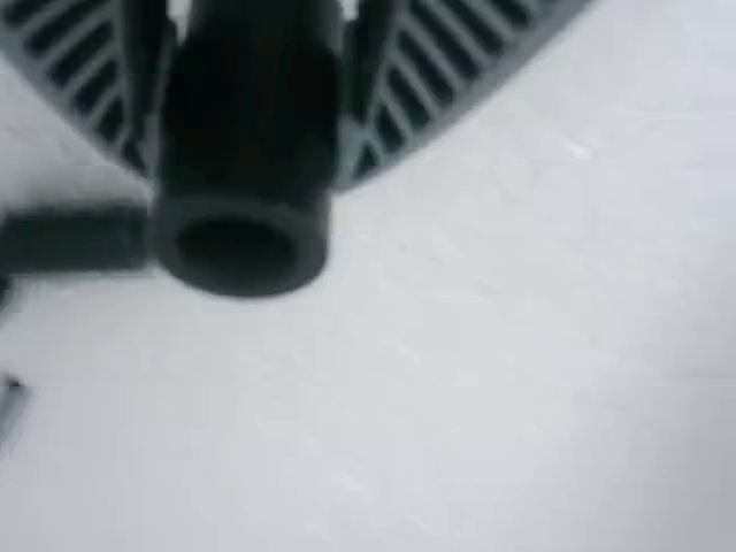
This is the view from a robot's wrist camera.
How far is the spot at pixel (133,163) to the spot at pixel (171,114)? Use m. Round it.
=> 0.01
Let me know the depth of the spot at pixel (171,114). Use m. Round it.
=> 0.06
Estimate how far the spot at pixel (106,70) lies from the spot at pixel (198,130) in the physical scene. Use m. Round it.
=> 0.01
Give me the depth of the spot at pixel (106,70). Use m. Round it.
=> 0.06
please estimate depth for the spot at pixel (90,113)
Use m. Round it.
=> 0.06
Could you estimate how far the spot at pixel (133,163) is from the camera? Use m. Round it.
=> 0.07
